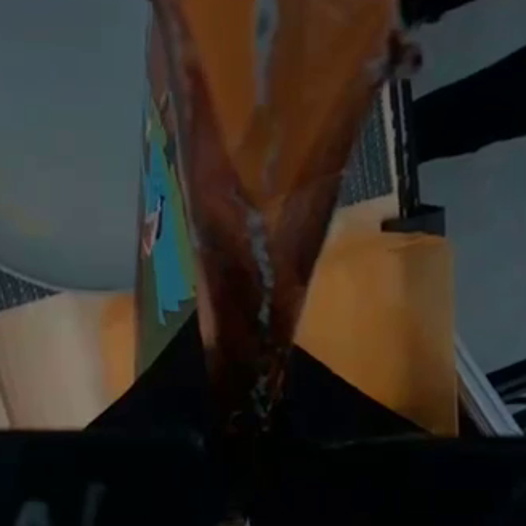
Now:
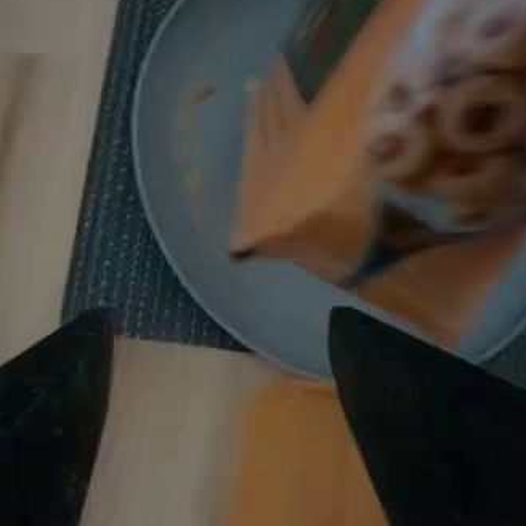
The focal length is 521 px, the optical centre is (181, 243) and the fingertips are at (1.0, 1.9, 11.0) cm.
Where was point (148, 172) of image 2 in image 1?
out of view
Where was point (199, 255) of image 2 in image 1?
[14, 242]
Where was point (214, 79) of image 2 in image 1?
out of view
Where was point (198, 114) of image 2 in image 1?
out of view
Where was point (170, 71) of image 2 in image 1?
out of view
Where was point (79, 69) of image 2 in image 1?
out of view
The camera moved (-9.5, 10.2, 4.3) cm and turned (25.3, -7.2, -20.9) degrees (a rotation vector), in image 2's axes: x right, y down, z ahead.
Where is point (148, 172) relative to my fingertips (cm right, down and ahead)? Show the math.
Same point in image 1: out of view, so can't triangulate
Depth by eye ≈ 27.9 cm
Right of the camera = (x − centre x) × depth ÷ focal length = (148 − 181) × 27.9 ÷ 521 = -1.8 cm
Down from the camera = (y − centre y) × depth ÷ focal length = (172 − 243) × 27.9 ÷ 521 = -3.8 cm
Offset = (right, down, depth) − fingertips = (-1.8, -3.8, 27.9) − (1.0, 1.9, 11.0) = (-2.8, -5.7, 16.9) cm
Between the fingers? no
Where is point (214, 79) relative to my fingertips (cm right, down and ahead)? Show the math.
Same point in image 1: out of view, so can't triangulate
Depth by eye ≈ 30.2 cm
Right of the camera = (x − centre x) × depth ÷ focal length = (214 − 181) × 30.2 ÷ 521 = 1.9 cm
Down from the camera = (y − centre y) × depth ÷ focal length = (79 − 243) × 30.2 ÷ 521 = -9.5 cm
Offset = (right, down, depth) − fingertips = (1.9, -9.5, 30.2) − (1.0, 1.9, 11.0) = (0.9, -11.4, 19.2) cm
Between the fingers? no
